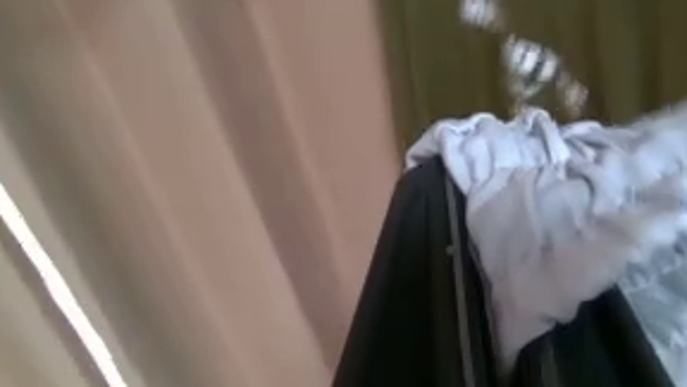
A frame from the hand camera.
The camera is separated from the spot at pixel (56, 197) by 28 inches.
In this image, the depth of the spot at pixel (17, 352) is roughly 31 inches.
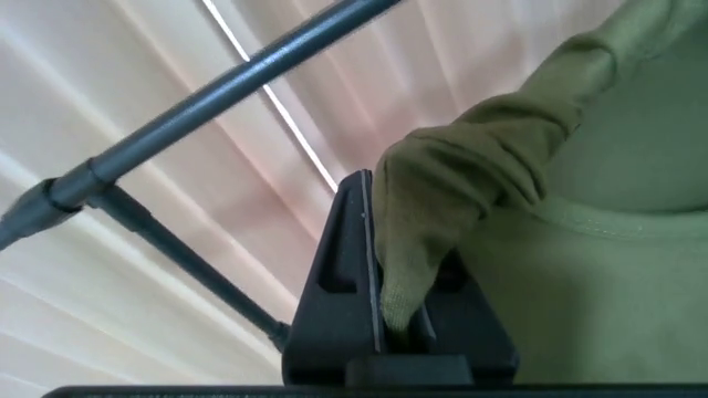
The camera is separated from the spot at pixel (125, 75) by 19 inches.
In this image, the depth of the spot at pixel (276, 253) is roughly 29 inches.
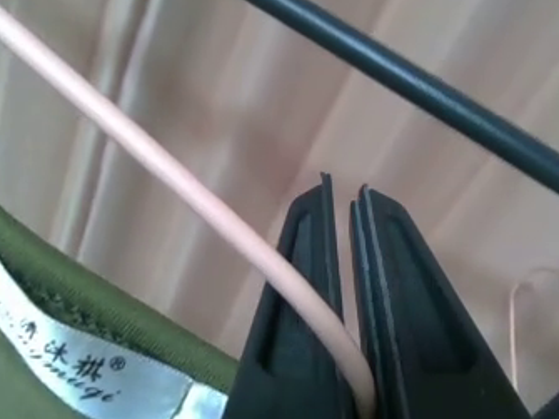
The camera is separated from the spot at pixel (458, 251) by 25 inches.
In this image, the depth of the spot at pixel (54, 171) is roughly 34 inches.
